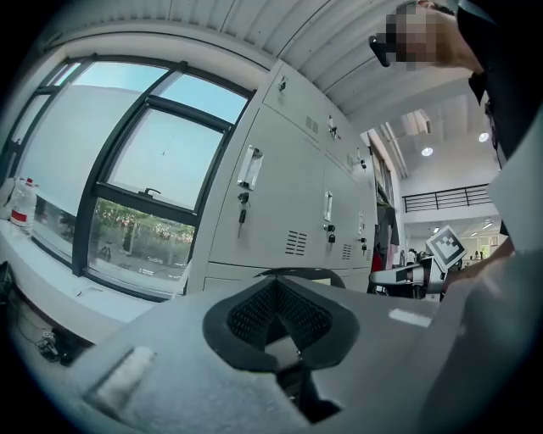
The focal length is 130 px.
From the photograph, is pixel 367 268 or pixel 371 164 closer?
pixel 367 268

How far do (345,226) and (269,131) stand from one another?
1.447 ft

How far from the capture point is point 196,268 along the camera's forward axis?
0.203 meters

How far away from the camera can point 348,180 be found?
1.734ft

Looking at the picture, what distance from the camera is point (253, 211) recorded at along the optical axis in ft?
0.896

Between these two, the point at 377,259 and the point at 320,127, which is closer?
the point at 320,127

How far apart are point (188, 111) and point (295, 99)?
98.8 cm

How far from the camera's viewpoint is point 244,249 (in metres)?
0.255

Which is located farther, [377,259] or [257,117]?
[377,259]

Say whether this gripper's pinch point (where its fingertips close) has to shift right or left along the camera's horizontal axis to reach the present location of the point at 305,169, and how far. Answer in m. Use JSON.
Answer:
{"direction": "right", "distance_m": 0.091}

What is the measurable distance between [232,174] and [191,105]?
4.218 ft

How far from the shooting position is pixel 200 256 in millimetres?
209

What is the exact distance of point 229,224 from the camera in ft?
0.800

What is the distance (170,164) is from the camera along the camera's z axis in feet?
2.523

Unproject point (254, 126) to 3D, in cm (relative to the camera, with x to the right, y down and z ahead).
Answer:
(-4.9, -22.4, 29.1)

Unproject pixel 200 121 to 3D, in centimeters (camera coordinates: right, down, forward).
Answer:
(-61.9, -78.8, 87.0)

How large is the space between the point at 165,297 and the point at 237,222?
3.225 feet

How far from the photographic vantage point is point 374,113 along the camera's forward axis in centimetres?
109.3

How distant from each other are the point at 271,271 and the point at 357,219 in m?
0.500

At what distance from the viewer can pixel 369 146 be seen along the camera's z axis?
217.7 centimetres

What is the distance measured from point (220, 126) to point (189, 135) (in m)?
0.268

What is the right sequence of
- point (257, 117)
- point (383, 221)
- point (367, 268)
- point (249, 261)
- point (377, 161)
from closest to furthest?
point (249, 261)
point (257, 117)
point (367, 268)
point (383, 221)
point (377, 161)

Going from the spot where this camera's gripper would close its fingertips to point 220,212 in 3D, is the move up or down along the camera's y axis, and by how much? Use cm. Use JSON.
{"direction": "up", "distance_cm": 5.6}

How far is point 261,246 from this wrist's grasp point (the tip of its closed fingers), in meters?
0.172

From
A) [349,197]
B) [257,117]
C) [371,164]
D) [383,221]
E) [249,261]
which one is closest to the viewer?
[249,261]

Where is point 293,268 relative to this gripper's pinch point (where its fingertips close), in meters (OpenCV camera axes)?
(0.042, 0.084, 0.198)

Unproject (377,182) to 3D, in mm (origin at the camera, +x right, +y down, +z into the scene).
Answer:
(2858, -864, 2937)
